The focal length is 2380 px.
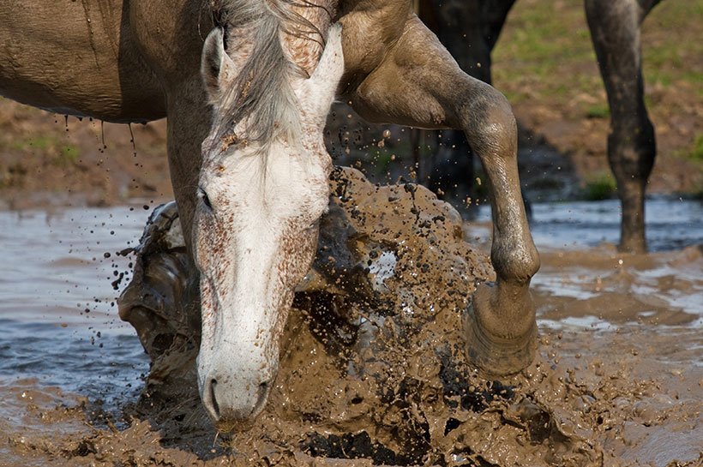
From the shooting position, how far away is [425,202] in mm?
9945

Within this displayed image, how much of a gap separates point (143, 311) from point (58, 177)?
358 inches

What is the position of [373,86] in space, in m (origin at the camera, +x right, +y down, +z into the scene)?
(0.08, -0.52, 8.47)

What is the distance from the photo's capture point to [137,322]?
9875 millimetres

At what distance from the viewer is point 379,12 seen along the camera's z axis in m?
8.09

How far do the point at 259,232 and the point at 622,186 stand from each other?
28.8ft

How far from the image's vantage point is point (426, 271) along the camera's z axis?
9062mm

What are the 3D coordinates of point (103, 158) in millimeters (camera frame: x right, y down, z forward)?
(-1996, -607, 19172)

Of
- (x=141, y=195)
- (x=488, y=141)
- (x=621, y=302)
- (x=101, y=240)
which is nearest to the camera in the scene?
(x=488, y=141)

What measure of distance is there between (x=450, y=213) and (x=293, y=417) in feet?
6.02

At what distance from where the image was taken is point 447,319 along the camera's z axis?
874cm

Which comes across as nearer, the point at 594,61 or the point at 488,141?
the point at 488,141

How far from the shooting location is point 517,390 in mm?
7918

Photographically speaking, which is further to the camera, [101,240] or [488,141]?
[101,240]

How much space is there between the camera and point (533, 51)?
25.9 m

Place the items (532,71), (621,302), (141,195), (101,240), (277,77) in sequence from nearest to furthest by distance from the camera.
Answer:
(277,77), (621,302), (101,240), (141,195), (532,71)

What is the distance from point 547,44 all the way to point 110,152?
815 centimetres

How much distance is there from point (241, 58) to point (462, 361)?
6.06 feet

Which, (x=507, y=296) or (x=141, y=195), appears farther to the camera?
(x=141, y=195)

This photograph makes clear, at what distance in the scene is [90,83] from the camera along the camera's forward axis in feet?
29.3

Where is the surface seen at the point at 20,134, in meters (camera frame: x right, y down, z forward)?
(-2.76, -0.82, 19.83)

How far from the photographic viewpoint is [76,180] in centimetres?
1859

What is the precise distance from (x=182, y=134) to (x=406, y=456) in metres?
1.35
